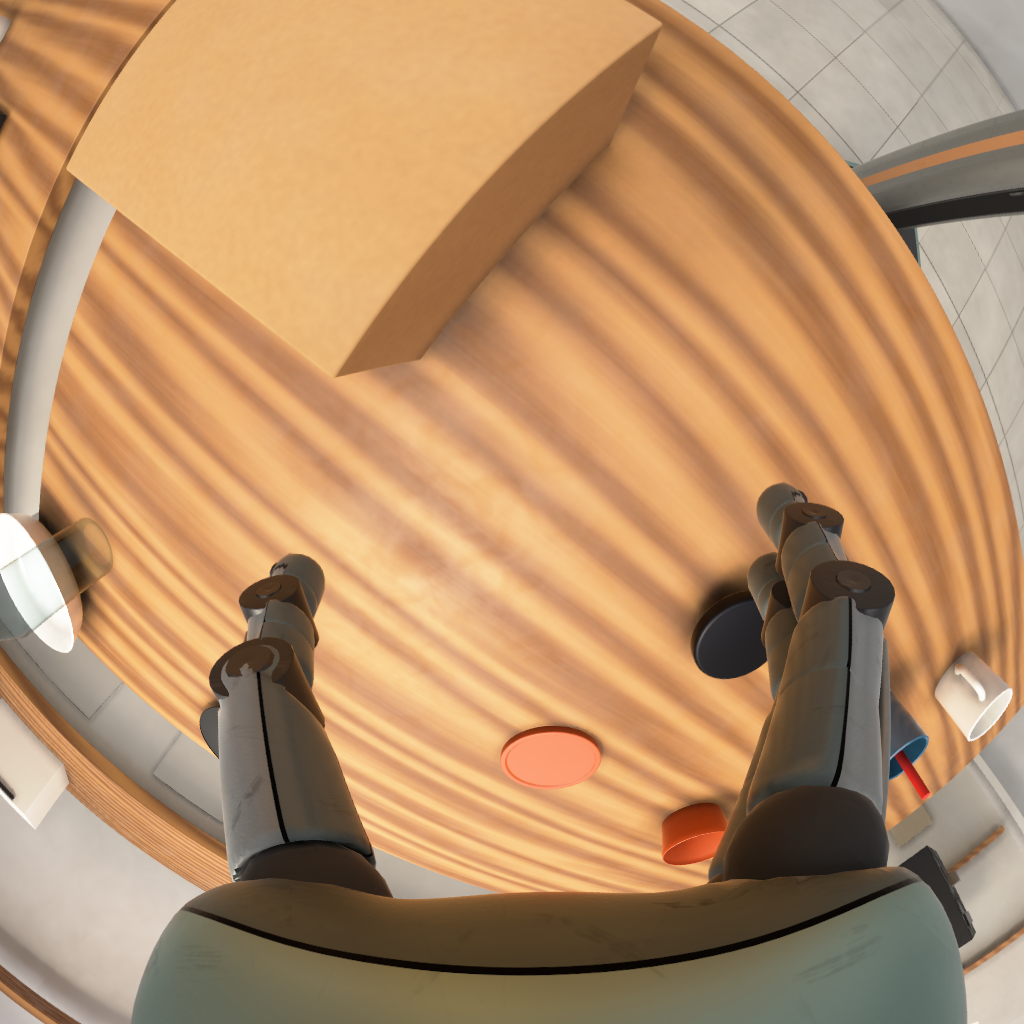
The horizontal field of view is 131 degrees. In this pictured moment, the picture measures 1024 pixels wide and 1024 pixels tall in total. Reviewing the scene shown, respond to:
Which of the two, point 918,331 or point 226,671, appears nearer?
point 226,671

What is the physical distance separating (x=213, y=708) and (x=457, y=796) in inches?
12.20

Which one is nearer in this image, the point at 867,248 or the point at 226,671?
the point at 226,671

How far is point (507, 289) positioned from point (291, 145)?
0.17 m

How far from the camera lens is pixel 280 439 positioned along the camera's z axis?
306mm

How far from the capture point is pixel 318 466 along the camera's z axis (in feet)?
1.03

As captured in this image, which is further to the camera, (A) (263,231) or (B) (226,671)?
(A) (263,231)

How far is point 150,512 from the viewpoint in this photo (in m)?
0.34

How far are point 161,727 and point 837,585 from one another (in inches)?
55.23

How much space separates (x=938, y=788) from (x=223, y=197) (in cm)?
132.8

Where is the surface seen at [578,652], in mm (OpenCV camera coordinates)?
(56, 119, 365)

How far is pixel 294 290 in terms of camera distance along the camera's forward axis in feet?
0.46

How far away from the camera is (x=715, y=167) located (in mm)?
221

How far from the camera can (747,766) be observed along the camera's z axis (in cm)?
43.0

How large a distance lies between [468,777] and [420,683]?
153mm

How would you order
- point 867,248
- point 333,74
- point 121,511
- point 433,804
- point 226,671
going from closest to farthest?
point 226,671
point 333,74
point 867,248
point 121,511
point 433,804

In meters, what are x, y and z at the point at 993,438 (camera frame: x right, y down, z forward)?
(0.501, -0.077, 0.269)

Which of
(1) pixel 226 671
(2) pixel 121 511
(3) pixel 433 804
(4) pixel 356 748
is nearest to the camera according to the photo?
(1) pixel 226 671

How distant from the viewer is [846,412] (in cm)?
27.8

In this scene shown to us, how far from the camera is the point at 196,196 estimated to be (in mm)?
123

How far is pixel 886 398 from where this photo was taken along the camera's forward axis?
270 millimetres

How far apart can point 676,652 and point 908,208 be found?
0.90 metres

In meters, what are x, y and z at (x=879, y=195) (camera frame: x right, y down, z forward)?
(0.681, -0.586, 0.481)
